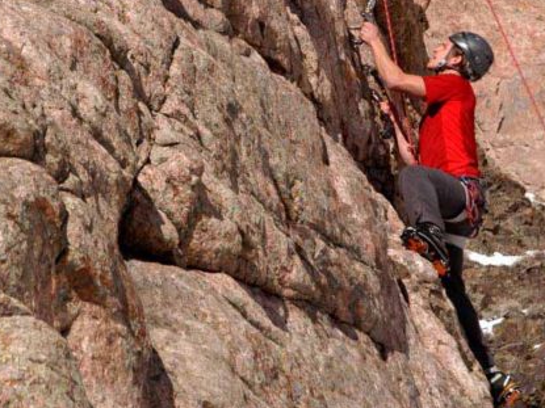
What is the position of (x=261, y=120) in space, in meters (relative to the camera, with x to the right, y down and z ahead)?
(-0.08, -0.61, 9.35)

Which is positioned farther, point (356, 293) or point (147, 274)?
point (356, 293)

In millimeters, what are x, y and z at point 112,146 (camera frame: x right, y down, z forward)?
(-858, -310, 6907)

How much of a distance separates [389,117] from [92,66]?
6.76 m

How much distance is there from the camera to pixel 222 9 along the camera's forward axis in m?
10.3

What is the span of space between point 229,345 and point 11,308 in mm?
1943

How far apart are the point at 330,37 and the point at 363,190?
2441 mm

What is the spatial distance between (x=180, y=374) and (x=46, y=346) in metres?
1.38

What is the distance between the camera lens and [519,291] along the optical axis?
19254 millimetres

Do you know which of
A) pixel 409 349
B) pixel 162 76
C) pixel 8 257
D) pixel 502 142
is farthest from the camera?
pixel 502 142

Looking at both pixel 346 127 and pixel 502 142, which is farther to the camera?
pixel 502 142

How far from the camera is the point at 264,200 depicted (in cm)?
858

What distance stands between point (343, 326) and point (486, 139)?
630 inches

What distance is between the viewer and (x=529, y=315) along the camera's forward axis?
17.8 m

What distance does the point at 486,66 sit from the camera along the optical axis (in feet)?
34.9

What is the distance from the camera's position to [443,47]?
10.8 m

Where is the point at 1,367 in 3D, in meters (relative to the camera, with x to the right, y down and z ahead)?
(-0.94, 0.57, 4.48)

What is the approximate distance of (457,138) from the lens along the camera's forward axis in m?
10.5

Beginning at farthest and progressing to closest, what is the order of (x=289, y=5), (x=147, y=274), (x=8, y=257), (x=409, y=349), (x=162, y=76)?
1. (x=289, y=5)
2. (x=409, y=349)
3. (x=162, y=76)
4. (x=147, y=274)
5. (x=8, y=257)

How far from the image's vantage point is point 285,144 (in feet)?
31.3

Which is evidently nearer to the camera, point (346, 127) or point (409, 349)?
point (409, 349)

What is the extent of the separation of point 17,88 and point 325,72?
233 inches

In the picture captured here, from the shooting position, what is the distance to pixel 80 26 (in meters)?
7.38
